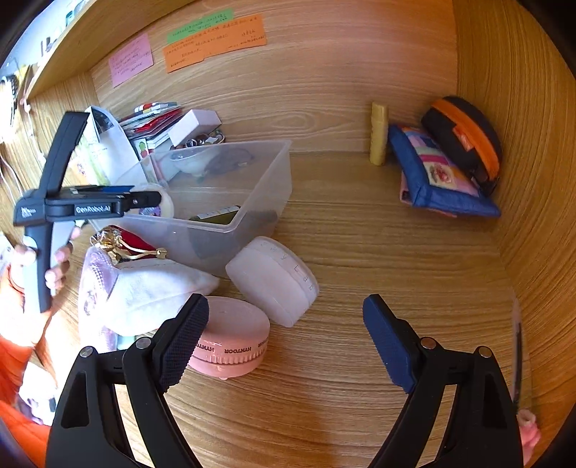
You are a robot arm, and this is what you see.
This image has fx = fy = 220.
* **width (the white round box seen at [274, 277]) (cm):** 6
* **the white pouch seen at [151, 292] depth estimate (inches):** 6
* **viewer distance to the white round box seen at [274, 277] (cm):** 13
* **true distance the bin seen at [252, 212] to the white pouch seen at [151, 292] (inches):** 4
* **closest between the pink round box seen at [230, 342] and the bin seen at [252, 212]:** pink round box
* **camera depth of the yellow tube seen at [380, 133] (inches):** 11
